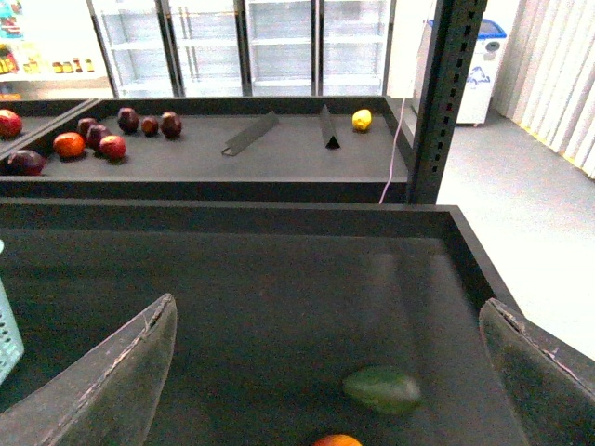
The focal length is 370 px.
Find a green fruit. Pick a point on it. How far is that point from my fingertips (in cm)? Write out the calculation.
Where the fingertips would meet: pixel (326, 310), depth: about 10.0 cm
Green fruit: pixel (383, 388), depth: about 45.8 cm
Forward = object depth - fingertip depth = 45.8 - 10.0 = 35.8 cm
Right of the fingertips: about 9.9 cm
Down from the fingertips: about 17.8 cm
Total distance = sqrt(forward^2 + right^2 + down^2) = sqrt(35.8^2 + 9.9^2 + 17.8^2) = 41.2 cm
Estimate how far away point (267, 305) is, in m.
0.638
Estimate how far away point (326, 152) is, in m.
1.170
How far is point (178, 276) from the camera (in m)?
0.703
